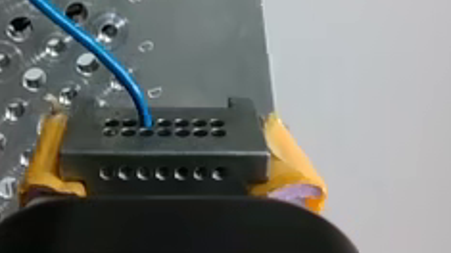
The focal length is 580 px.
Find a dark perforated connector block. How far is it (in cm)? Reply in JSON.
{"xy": [198, 156], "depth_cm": 11.0}
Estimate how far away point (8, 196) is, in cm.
22.1
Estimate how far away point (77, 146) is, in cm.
11.3
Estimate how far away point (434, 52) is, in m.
1.137
